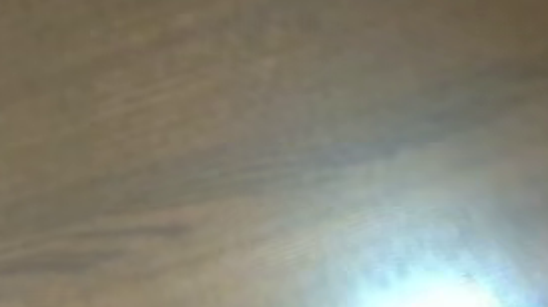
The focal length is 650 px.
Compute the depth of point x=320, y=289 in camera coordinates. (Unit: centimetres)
around 33.3 centimetres
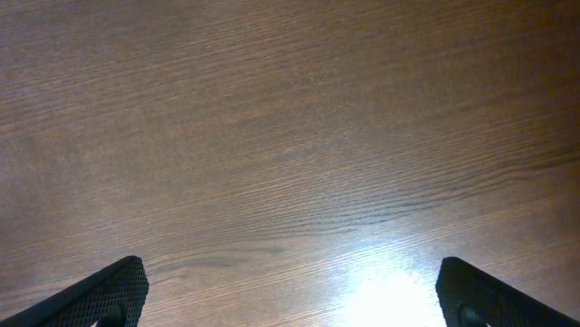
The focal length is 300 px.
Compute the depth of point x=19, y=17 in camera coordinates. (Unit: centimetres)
around 26.4 centimetres
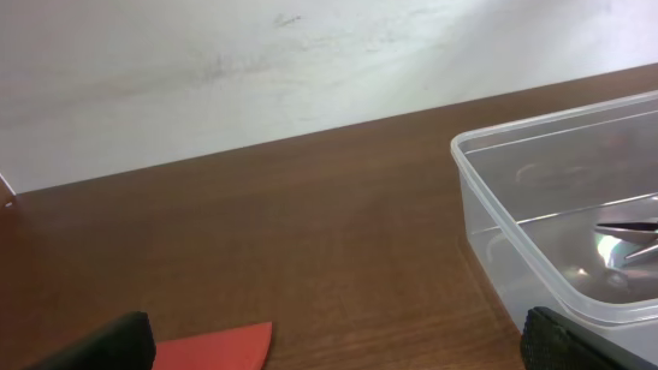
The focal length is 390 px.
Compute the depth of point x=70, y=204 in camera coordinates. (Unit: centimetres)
around 58.0 centimetres
